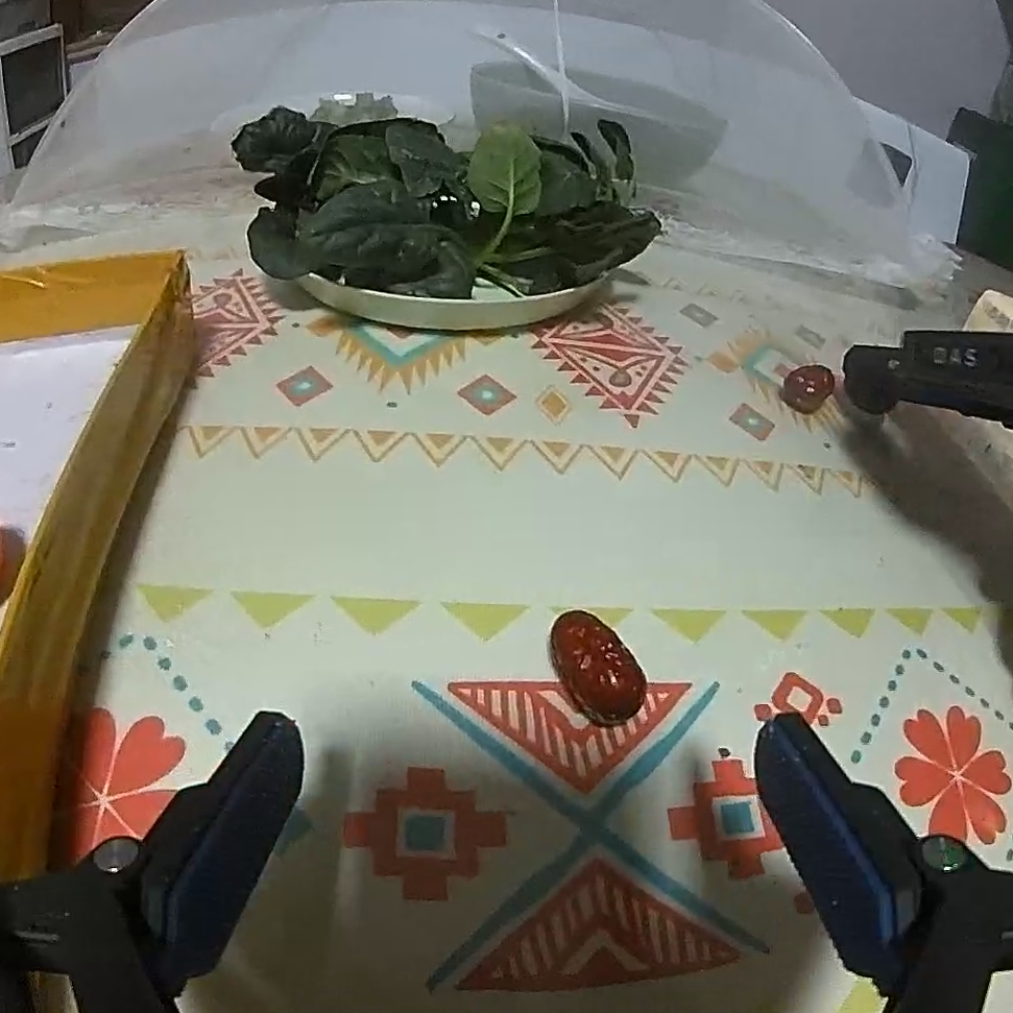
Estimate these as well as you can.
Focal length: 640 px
1. Is the horizontal gap from the tray at pixel x=28, y=389 to the left edge bigger than half the image width?
(a) yes
(b) no
(b)
2. Want the tray at pixel x=28, y=389 farther from the image centre? Push it from which side, right or left?
(a) right
(b) left
(a)
